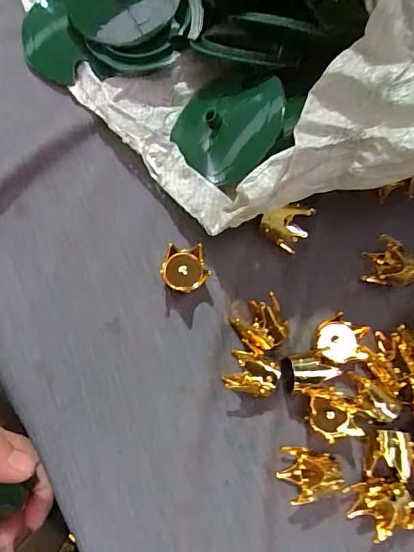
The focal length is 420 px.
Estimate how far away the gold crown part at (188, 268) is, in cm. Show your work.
Edges: (159, 272), (210, 272)
True span ≈ 3.0 cm
Apparent span = 210 - 159 = 51 px
Distance from the camera = focal length · true span / apparent span = 420 · 3.0 / 51 = 24.7 cm
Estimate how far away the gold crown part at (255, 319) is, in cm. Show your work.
Edges: (242, 301), (265, 353)
True span ≈ 3.3 cm
Apparent span = √((265 - 242)² + (353 - 301)²) = 57 px
Distance from the camera = focal length · true span / apparent span = 420 · 3.3 / 57 = 24.3 cm
